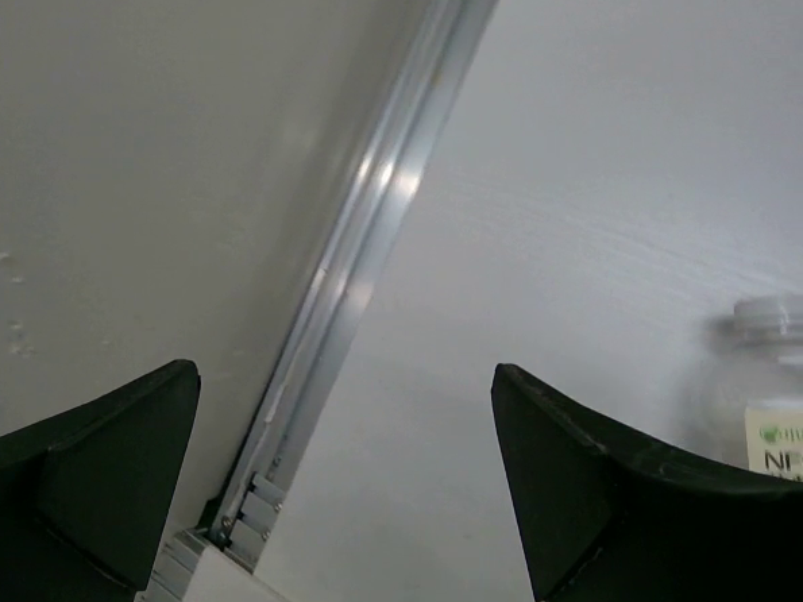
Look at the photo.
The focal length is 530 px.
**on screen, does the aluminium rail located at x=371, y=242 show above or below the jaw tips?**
above

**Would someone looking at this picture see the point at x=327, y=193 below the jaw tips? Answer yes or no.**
no

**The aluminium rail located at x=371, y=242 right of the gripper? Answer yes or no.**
yes

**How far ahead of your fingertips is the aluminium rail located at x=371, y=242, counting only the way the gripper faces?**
about 28.5 centimetres

